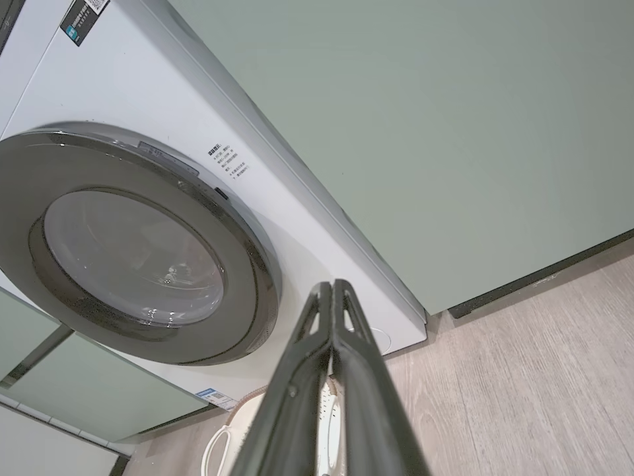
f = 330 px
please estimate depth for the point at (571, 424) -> 0.405 meters
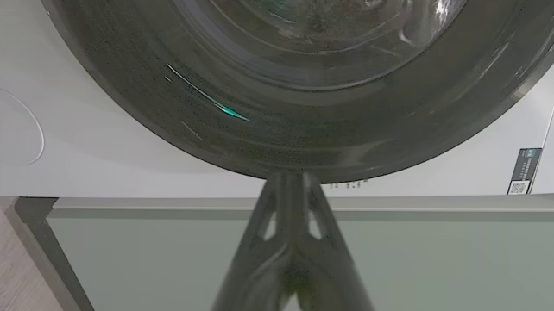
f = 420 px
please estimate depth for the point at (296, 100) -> 0.438 meters
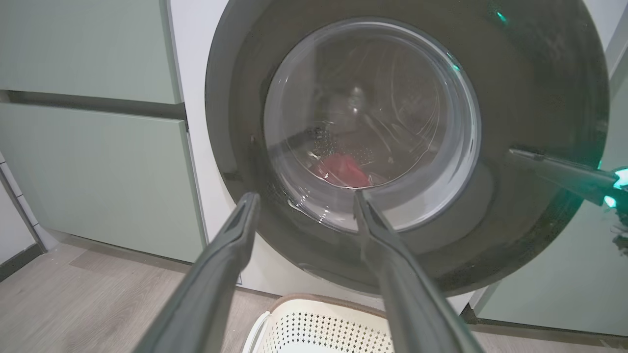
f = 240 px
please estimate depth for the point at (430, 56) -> 0.317 meters
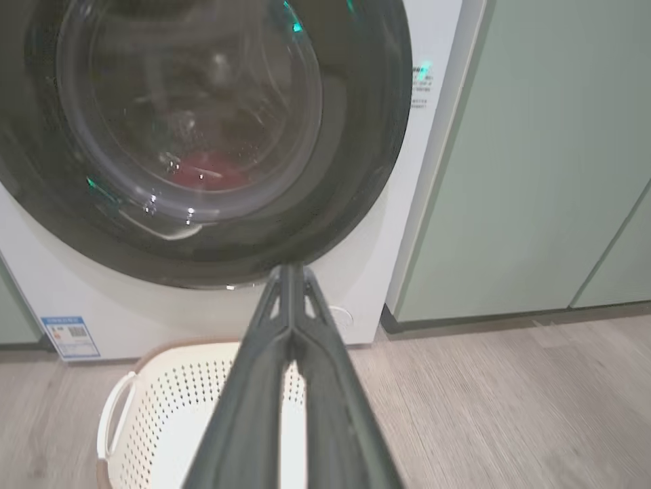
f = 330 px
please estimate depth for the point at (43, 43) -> 0.299 meters
